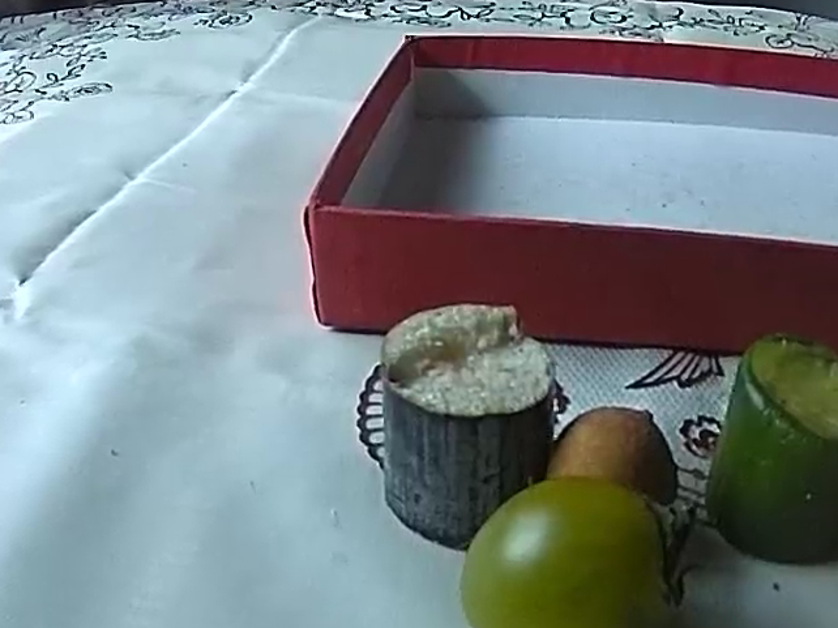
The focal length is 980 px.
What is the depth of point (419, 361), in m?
0.19
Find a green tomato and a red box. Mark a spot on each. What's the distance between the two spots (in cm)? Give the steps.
Green tomato: pixel (569, 579), depth ≈ 14.5 cm
Red box: pixel (791, 276), depth ≈ 21.9 cm
Offset across the image ≈ 8.9 cm
Depth offset = 21.9 - 14.5 = 7.4 cm
Total distance = sqrt(offset across the image^2 + depth offset^2) = sqrt(8.9^2 + 7.4^2) = 11.6 cm
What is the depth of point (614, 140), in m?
0.36
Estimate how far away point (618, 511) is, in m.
0.15
